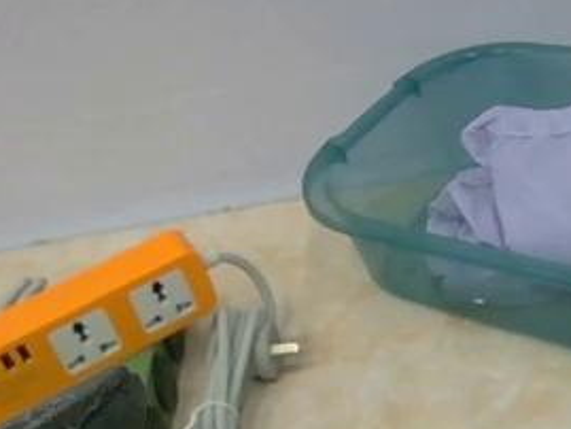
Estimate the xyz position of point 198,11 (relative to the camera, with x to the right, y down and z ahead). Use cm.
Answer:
(-6.1, -15.2, 71.9)

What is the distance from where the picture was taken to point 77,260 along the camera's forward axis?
777mm

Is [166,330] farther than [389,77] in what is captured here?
No

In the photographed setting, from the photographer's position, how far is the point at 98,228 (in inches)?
31.97

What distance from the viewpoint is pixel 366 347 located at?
594 mm

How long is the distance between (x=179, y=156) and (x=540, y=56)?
1.003 ft

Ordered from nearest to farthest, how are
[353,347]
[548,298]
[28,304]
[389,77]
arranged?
1. [548,298]
2. [28,304]
3. [353,347]
4. [389,77]

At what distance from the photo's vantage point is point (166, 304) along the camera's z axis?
566 millimetres

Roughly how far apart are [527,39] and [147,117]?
1.016 ft

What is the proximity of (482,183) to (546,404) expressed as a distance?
0.177 meters

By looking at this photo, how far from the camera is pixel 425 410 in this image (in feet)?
1.747

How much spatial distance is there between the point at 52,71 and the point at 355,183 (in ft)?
0.875

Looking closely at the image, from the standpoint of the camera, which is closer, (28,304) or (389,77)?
(28,304)

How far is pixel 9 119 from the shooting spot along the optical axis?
2.568 feet

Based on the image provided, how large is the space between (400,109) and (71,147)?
27.8 cm

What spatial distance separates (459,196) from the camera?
619 mm

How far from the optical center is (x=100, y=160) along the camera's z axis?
79.6 cm

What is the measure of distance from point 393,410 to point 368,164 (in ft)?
0.642

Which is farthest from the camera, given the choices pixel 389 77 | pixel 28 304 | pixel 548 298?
pixel 389 77

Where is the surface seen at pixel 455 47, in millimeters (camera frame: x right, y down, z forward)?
(134, -131, 715)

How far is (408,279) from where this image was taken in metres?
0.603

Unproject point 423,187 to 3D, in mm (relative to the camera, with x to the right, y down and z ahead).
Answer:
(105, -20, 688)
